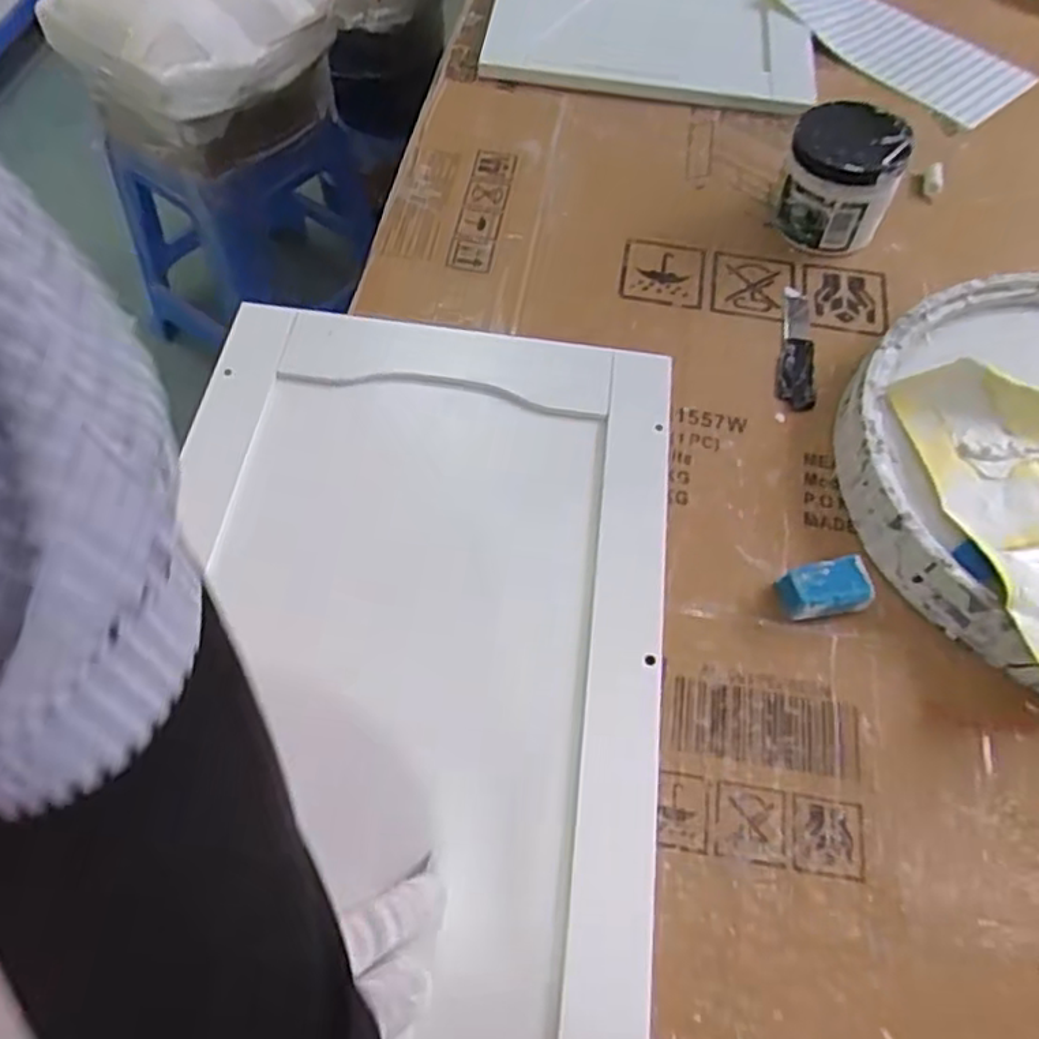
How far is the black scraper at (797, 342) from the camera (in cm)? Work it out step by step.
Edges: (794, 288), (794, 411)
Actual span ≈ 8.6 cm
Span in pixels = 411 - 288 = 123 px
Focal length ≈ 820 px
Distance from the camera = focal length · actual span / span in pixels = 820 · 8.6 / 123 = 57.3 cm
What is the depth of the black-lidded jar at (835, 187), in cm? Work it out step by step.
Edges: (871, 104), (807, 252)
Actual span ≈ 11.7 cm
Span in pixels = √((871 - 807)² + (252 - 104)²) = 161 px
Distance from the camera = focal length · actual span / span in pixels = 820 · 11.7 / 161 = 59.6 cm
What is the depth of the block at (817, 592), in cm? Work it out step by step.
Edges: (777, 599), (871, 580)
Actual span ≈ 5.5 cm
Span in pixels = √((871 - 777)² + (599 - 580)²) = 96 px
Distance from the camera = focal length · actual span / span in pixels = 820 · 5.5 / 96 = 47.0 cm
